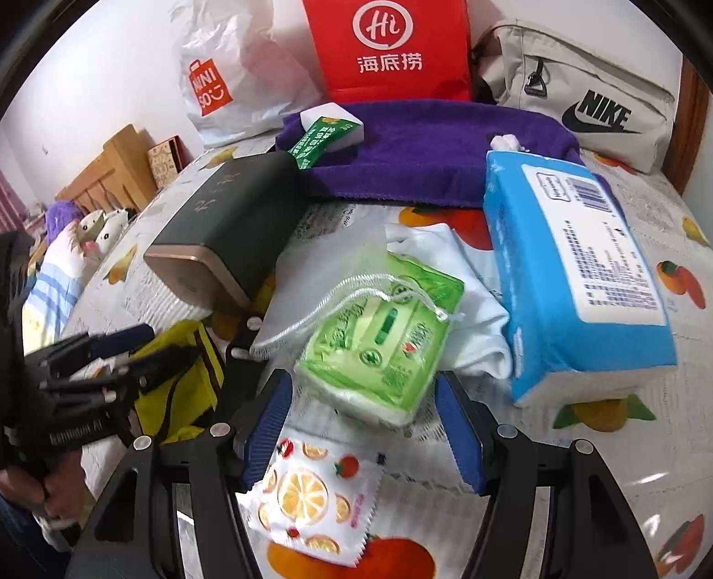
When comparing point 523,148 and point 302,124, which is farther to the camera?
point 302,124

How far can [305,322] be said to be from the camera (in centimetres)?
12.4

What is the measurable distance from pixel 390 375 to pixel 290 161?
179 millimetres

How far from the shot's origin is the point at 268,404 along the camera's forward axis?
0.09 m

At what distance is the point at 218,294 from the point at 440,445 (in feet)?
0.52

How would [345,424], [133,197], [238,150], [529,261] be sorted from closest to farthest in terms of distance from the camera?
1. [529,261]
2. [345,424]
3. [238,150]
4. [133,197]

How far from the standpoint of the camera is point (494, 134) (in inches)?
11.28

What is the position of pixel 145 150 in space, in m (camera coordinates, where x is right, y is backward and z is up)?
(-0.705, -0.652, 0.474)

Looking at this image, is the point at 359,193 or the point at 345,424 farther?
the point at 359,193

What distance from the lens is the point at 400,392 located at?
0.10 m

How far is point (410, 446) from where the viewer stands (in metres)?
0.12

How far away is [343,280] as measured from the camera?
0.13 meters

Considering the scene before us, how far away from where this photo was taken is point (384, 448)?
0.12 meters

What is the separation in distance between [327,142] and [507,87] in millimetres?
287

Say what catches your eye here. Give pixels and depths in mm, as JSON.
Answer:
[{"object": "green tissue pack", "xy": [381, 344], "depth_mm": 115}, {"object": "fruit-print sachet", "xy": [312, 499], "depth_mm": 107}, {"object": "blue tissue pack", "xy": [572, 276], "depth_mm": 94}, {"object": "dark tin", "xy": [230, 230], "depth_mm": 158}, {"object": "white cloth", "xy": [472, 312], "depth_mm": 139}, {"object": "purple towel", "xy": [426, 148], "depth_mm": 281}]

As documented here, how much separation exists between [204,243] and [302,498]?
0.486 ft

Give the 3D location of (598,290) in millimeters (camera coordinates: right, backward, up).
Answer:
(104, -88, 1)

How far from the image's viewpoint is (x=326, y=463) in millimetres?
119
